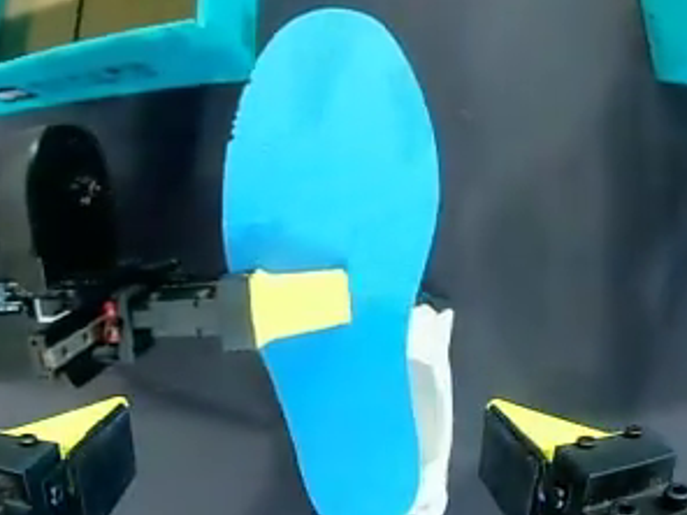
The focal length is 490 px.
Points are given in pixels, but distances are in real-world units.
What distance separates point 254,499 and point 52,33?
1.928ft

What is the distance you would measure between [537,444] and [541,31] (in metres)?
0.45

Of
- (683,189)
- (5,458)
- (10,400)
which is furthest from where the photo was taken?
(10,400)

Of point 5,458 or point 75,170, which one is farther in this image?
point 75,170

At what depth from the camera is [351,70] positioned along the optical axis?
0.19 m

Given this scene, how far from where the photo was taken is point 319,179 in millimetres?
193

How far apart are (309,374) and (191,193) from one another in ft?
1.02

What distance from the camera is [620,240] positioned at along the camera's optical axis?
0.42 metres

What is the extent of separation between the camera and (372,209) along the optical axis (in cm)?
19.3

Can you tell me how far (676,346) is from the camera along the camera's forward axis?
42.7 centimetres

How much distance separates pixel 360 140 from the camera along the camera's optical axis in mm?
193

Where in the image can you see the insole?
[333,175]

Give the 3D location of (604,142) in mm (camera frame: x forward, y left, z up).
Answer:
(418, -256, 108)

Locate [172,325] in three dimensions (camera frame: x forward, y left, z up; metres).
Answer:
(0.176, 0.064, -0.027)

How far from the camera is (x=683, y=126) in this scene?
15.98 inches

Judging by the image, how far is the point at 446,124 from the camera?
43.3 cm

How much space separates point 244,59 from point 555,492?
16.59 inches

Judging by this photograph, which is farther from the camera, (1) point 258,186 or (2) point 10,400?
(2) point 10,400
